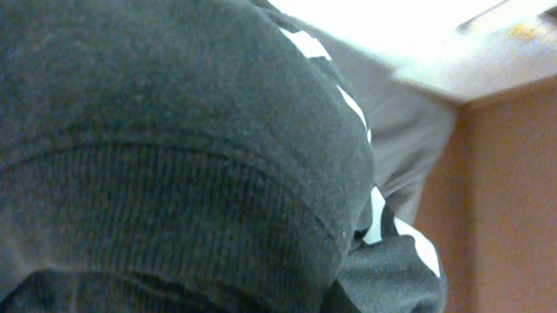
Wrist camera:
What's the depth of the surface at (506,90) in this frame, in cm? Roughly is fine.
49 cm
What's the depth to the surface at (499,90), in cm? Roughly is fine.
50 cm
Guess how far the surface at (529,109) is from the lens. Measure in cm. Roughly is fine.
47 cm
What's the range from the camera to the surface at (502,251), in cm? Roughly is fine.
46 cm
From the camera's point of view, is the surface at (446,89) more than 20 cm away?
Yes
